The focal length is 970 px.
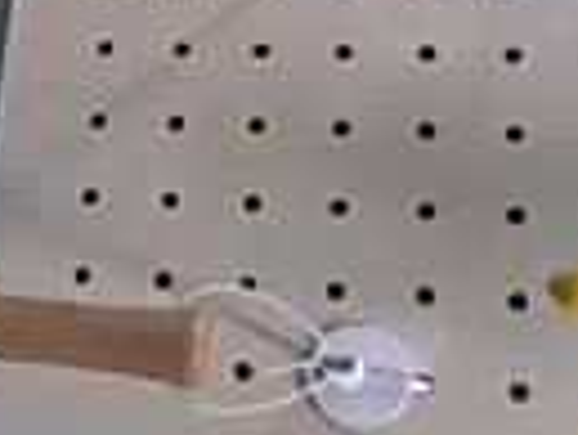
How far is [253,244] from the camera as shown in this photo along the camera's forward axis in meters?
0.337

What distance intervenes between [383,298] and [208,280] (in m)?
0.058

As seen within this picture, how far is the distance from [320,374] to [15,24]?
0.565 ft

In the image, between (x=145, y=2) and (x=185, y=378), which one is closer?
(x=185, y=378)

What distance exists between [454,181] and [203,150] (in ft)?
0.281

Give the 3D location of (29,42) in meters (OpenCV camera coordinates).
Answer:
(-0.099, -0.067, 0.357)

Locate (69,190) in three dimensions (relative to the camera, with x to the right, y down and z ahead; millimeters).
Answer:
(-79, -10, 341)

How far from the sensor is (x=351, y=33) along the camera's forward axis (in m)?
0.358

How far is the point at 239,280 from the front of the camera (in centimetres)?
33.4

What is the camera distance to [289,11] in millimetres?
360

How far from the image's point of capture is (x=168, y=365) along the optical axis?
229mm

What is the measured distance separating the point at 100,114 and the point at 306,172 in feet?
0.255

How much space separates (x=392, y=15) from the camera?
360 millimetres

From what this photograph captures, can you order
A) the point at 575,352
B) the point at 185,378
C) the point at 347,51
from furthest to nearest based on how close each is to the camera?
1. the point at 347,51
2. the point at 575,352
3. the point at 185,378

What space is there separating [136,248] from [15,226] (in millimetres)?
45

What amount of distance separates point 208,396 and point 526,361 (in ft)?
0.333

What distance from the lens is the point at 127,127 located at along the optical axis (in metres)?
0.348

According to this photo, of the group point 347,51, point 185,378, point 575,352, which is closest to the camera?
point 185,378

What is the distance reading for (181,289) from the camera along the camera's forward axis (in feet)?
1.090

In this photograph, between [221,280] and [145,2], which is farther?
[145,2]

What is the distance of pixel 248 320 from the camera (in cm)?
33.0

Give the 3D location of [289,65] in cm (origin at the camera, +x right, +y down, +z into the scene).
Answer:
(-0.2, -5.5, 35.5)
